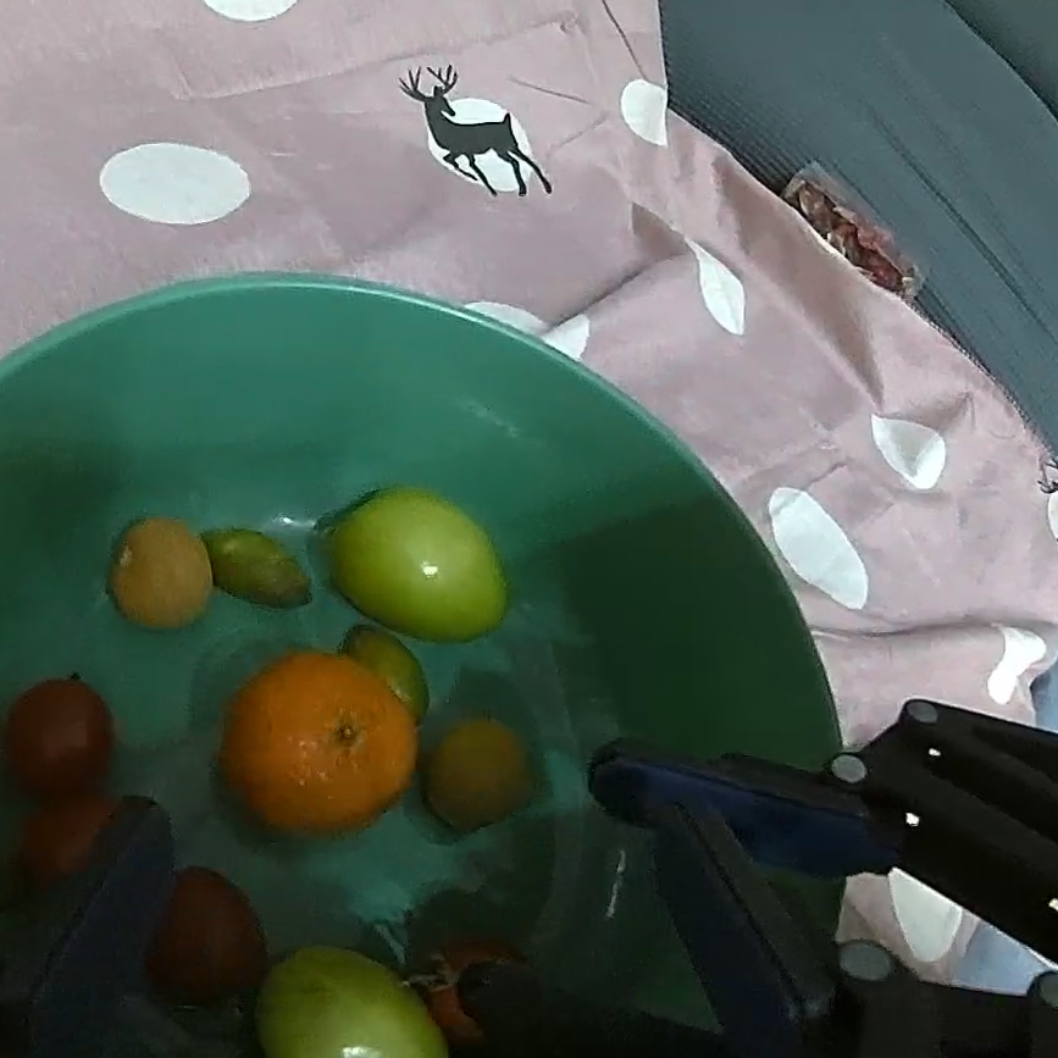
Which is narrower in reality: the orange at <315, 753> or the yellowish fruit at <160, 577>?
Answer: The yellowish fruit
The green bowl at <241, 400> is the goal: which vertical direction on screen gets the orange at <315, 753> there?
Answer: Up
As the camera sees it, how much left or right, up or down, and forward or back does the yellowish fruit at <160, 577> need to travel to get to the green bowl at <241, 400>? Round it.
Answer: Right by 2 centimeters, up by 4 centimeters and back by 0 centimeters
